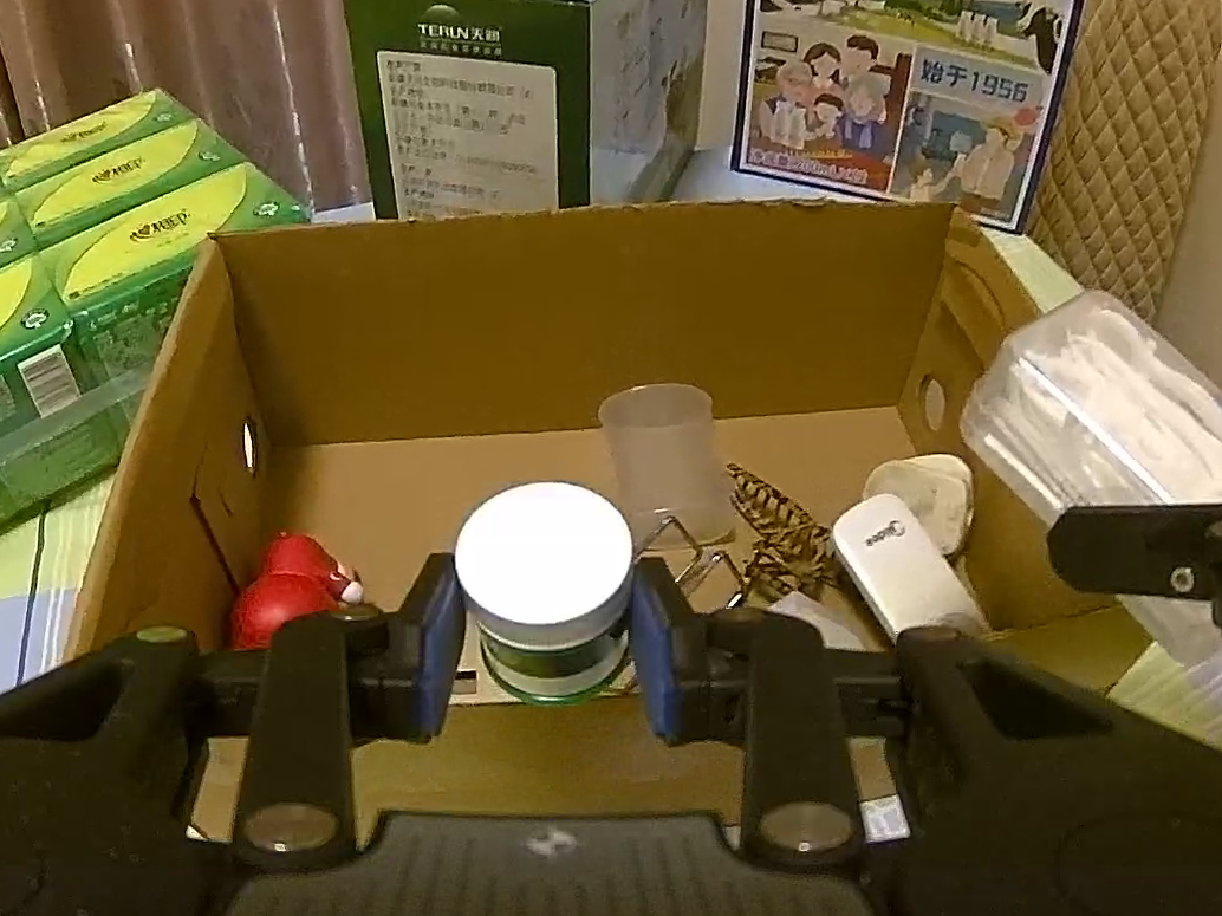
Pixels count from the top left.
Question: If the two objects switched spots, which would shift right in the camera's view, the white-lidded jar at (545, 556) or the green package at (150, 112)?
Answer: the green package

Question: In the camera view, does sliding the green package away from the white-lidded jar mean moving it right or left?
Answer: left

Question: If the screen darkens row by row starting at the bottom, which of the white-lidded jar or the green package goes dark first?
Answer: the white-lidded jar

